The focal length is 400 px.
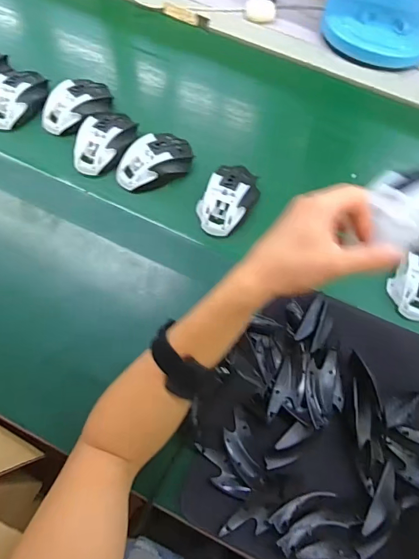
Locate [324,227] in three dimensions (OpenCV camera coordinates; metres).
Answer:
(0.089, -0.040, 0.311)

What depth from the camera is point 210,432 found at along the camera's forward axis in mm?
447

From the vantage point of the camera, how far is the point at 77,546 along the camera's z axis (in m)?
0.28

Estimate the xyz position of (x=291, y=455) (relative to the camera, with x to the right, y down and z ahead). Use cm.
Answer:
(8.9, 19.2, 43.1)

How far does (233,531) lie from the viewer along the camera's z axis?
41.0 centimetres

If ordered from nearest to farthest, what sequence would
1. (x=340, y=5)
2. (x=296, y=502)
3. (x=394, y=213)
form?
1. (x=394, y=213)
2. (x=296, y=502)
3. (x=340, y=5)

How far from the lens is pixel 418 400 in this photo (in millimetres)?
450

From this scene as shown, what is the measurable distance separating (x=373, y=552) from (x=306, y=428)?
13.2cm

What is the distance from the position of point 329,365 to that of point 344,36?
57.1 cm

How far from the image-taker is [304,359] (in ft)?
1.50

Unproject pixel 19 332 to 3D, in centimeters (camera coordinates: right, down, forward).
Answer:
(-24.2, 6.8, 51.1)

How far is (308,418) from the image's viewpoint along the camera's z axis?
0.43 m

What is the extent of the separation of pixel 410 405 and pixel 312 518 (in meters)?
0.17

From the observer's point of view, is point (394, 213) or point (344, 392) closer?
point (394, 213)

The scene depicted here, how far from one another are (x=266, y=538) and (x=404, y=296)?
0.32m

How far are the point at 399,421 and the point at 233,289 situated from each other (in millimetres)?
265

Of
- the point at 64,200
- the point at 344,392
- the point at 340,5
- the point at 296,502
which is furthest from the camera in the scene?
the point at 340,5

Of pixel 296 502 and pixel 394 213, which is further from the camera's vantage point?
pixel 296 502

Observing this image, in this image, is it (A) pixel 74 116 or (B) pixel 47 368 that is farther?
(A) pixel 74 116

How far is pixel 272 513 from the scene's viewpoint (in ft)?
1.33

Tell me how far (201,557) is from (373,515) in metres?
0.22

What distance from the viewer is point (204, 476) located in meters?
0.42

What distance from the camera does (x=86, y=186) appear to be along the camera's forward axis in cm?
57.8
